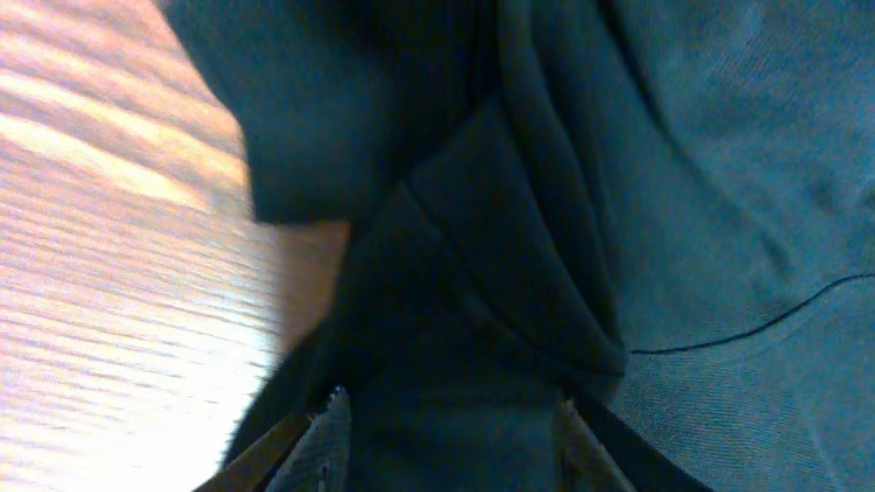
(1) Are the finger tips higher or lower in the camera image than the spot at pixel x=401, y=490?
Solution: In the camera image, the finger tips appear higher than the spot at pixel x=401, y=490.
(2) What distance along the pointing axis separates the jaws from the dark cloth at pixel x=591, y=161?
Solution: The gripper's remaining advance to be level with the dark cloth at pixel x=591, y=161 is 63 millimeters.
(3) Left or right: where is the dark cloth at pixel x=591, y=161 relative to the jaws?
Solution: To center on the dark cloth at pixel x=591, y=161, the arm must translate right.
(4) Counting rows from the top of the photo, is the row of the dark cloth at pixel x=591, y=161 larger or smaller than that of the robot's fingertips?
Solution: The row number is smaller for the dark cloth at pixel x=591, y=161.
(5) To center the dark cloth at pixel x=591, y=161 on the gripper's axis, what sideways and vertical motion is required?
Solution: To center the dark cloth at pixel x=591, y=161 on the tool axis, the gripper moves 47 millimeters right and 36 millimeters up.
